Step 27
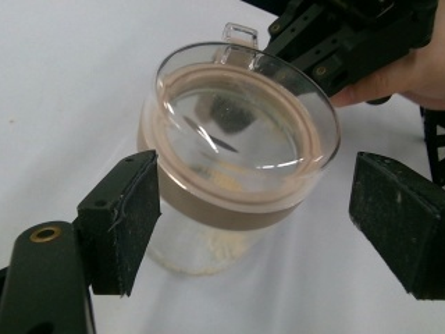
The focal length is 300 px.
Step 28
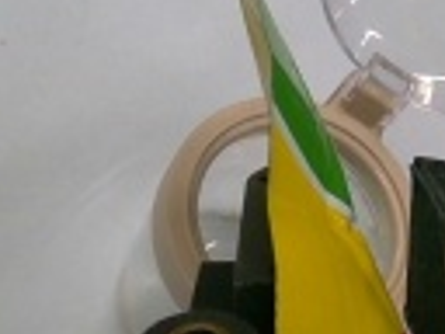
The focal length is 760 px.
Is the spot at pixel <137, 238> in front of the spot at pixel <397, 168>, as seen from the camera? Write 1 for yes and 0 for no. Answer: 0
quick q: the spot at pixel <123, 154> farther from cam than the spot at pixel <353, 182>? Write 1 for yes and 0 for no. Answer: 1
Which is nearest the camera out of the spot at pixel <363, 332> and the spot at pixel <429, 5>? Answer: spot at pixel <363, 332>
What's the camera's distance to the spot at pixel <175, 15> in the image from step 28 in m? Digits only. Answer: 0.35
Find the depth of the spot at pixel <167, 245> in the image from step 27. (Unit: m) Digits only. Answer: 0.18
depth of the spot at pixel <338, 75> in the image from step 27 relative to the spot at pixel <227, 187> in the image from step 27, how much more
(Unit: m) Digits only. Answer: 0.05
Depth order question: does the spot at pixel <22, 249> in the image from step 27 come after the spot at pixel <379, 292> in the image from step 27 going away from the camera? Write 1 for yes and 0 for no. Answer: 0
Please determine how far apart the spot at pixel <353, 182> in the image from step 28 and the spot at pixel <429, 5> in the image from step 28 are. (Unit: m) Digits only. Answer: 0.06
